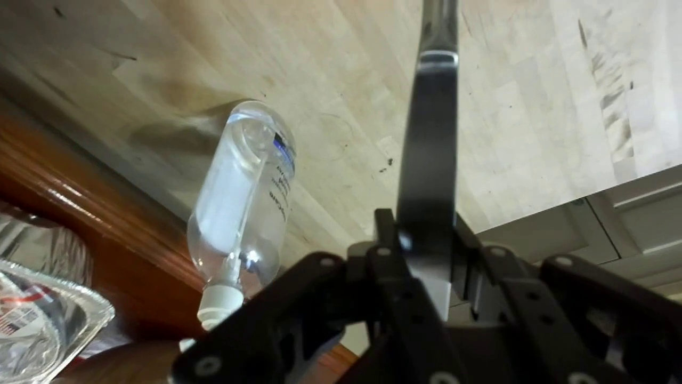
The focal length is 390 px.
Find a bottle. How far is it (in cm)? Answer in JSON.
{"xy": [237, 219], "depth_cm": 35.5}
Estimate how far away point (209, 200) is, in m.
0.350
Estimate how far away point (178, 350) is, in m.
0.418
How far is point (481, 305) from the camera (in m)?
0.118
